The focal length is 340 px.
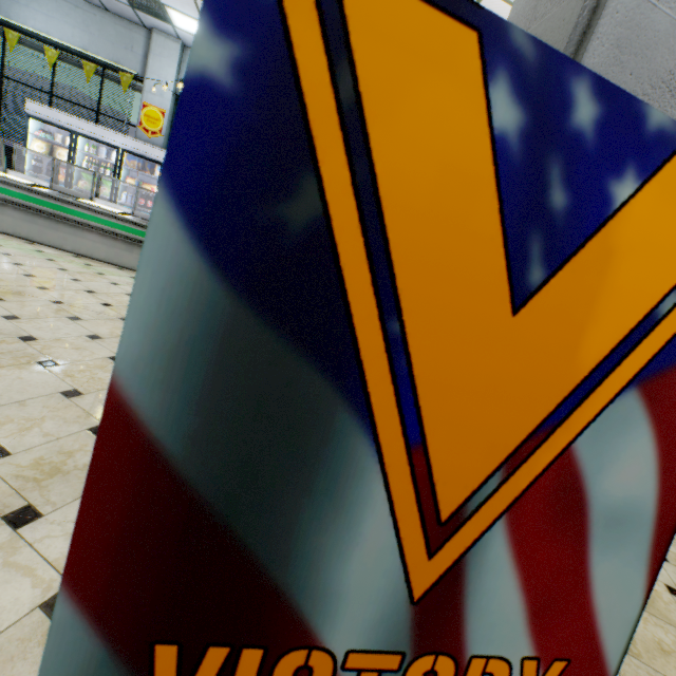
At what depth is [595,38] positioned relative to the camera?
3.81 ft

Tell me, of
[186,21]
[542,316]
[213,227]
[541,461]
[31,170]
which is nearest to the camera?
[213,227]

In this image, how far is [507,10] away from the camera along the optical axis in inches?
176

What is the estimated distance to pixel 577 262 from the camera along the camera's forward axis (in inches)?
17.2

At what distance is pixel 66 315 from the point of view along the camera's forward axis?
3.20 m

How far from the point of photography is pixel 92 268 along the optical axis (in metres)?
4.90

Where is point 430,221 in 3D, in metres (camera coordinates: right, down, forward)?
(0.11, -0.13, 0.39)

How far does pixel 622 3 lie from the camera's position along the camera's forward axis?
3.75 ft

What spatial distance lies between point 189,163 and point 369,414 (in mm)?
328

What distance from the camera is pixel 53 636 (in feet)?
1.21

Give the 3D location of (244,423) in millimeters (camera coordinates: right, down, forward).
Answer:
(-104, 95, 377)

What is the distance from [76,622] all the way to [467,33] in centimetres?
77

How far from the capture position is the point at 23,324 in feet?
9.11

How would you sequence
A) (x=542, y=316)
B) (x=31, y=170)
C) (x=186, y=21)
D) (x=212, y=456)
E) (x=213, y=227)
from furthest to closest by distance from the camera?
1. (x=31, y=170)
2. (x=186, y=21)
3. (x=542, y=316)
4. (x=212, y=456)
5. (x=213, y=227)

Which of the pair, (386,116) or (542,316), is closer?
(386,116)

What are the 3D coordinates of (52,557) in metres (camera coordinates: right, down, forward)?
(-1.06, 0.81, 1.26)

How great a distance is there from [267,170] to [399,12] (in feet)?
0.70

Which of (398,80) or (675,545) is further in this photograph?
(675,545)

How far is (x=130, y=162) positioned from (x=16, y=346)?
26.6ft

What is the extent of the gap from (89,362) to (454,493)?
294 centimetres

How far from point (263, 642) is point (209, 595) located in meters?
0.10

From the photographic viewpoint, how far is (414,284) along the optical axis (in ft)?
1.29
